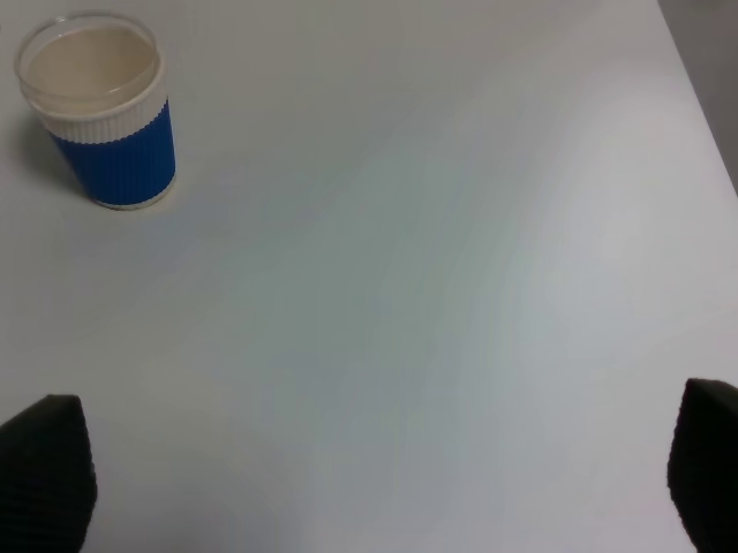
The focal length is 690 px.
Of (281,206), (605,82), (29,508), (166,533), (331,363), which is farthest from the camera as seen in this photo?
(605,82)

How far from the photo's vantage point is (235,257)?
0.416m

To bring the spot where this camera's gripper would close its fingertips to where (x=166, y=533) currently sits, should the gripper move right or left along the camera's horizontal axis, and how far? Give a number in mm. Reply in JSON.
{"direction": "left", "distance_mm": 96}

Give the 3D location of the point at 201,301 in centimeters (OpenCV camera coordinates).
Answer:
(-9.4, 1.2, 39.7)

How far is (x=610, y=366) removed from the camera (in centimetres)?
38.3

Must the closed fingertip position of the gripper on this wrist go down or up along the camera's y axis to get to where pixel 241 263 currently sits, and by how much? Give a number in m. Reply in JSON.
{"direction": "up", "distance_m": 0.041}

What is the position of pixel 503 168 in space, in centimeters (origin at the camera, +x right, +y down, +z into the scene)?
(9.3, -7.6, 47.1)

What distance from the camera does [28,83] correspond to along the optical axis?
357 millimetres

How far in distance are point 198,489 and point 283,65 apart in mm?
323

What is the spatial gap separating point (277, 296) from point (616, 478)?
0.667 feet

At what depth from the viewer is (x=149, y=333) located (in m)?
0.383

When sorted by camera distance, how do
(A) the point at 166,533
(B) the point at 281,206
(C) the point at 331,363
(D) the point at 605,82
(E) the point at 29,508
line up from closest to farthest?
(E) the point at 29,508 < (A) the point at 166,533 < (C) the point at 331,363 < (B) the point at 281,206 < (D) the point at 605,82

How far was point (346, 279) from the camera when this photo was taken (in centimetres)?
41.0

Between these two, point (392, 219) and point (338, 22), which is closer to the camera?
point (392, 219)

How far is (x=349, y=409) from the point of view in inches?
14.20

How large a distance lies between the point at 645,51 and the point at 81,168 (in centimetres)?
42.8

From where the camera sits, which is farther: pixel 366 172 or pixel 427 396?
pixel 366 172

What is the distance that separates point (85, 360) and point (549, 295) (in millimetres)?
261

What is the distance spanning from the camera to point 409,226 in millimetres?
436

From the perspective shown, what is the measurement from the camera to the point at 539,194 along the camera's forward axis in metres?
0.458

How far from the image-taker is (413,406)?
0.363m

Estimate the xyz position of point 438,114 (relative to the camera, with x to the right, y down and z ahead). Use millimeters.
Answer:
(52, -119, 499)

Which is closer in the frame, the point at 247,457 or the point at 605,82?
the point at 247,457

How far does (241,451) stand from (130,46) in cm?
22.7

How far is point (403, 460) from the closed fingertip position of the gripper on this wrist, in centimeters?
23.4

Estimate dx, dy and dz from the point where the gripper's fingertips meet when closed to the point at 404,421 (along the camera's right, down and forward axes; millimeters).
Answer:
(15, 42, 239)

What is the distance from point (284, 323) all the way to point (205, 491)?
0.329ft
